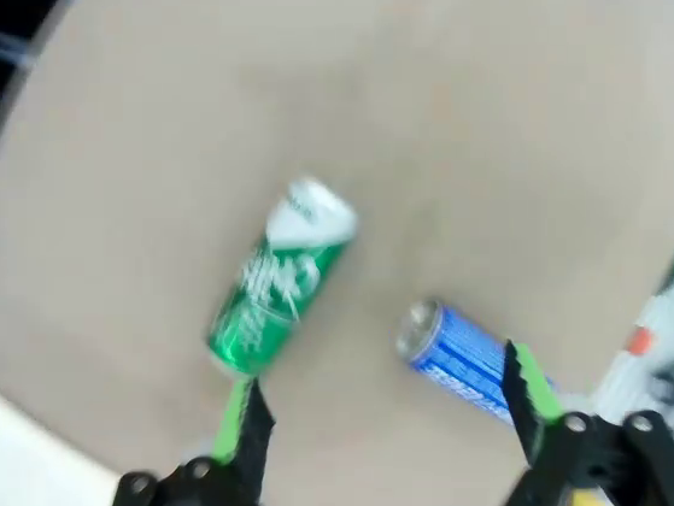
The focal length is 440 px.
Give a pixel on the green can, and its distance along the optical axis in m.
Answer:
[276, 286], 0.274 m

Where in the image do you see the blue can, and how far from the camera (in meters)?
[457,354], 0.296 meters

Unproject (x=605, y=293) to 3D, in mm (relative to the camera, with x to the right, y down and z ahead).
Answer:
(252, 37, 357)

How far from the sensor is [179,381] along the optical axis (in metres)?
0.331

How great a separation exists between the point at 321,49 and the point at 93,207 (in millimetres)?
208

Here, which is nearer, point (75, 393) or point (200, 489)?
point (200, 489)

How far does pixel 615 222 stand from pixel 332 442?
32.5cm

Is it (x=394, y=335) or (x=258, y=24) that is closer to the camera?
(x=258, y=24)

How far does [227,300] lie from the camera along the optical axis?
31.8cm

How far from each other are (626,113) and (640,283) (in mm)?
167

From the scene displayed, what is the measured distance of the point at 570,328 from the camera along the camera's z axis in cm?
35.9

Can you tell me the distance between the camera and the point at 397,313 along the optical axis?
33.9cm

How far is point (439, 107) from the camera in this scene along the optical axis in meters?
0.313

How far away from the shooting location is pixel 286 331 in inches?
11.30

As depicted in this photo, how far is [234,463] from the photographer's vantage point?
98mm

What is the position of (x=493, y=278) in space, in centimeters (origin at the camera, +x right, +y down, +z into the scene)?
(12.8, 2.1, 34.3)

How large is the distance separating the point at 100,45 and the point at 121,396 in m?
0.286

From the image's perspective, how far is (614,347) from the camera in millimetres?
368

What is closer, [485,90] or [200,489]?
[200,489]
